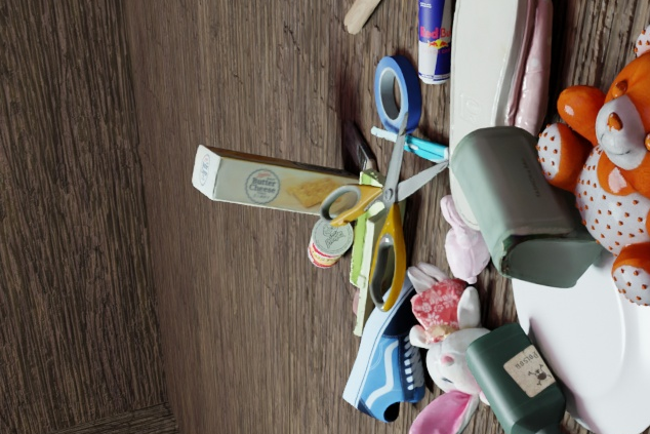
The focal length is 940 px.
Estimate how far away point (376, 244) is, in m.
1.146
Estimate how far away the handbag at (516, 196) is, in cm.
76.0
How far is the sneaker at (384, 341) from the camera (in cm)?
118.5
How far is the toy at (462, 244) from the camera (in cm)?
95.1
